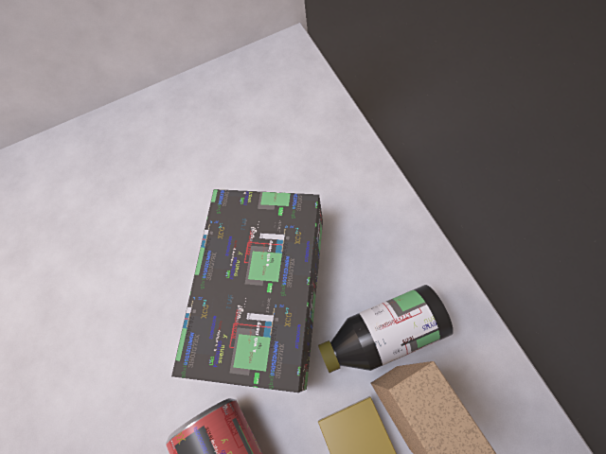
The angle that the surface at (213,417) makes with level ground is 35 deg.
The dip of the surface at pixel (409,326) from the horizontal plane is 12 deg.
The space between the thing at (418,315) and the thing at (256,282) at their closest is 0.010 metres.
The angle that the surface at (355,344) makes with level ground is 30 deg.
